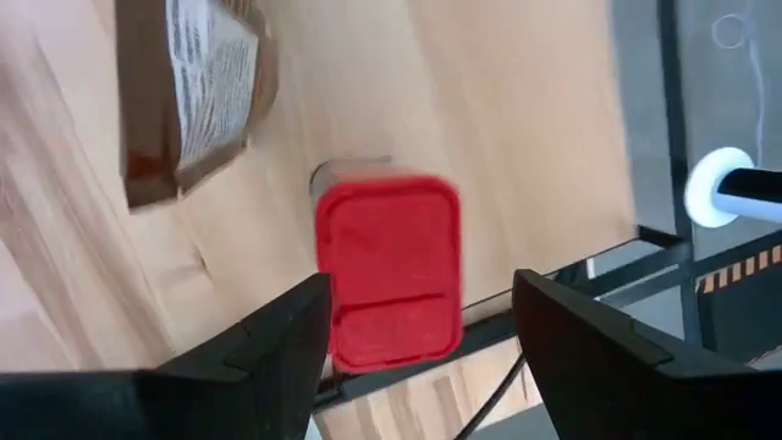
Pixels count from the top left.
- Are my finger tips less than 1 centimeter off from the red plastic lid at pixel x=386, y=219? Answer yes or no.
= No
